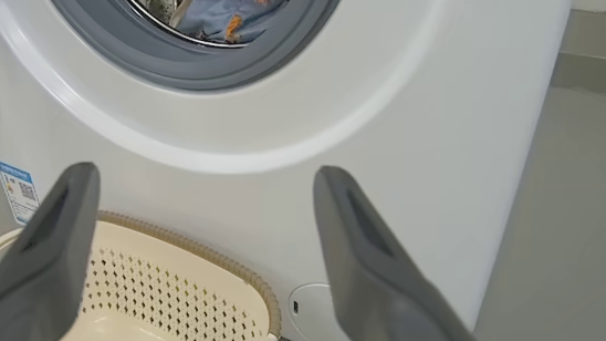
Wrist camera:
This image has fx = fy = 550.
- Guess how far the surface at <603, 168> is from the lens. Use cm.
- Approximately 87.2 centimeters
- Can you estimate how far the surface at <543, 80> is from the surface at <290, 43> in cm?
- Approximately 16.4 centimeters
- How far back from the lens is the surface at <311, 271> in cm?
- Approximately 49.7 centimeters
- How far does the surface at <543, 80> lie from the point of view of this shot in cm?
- Approximately 33.9 centimeters
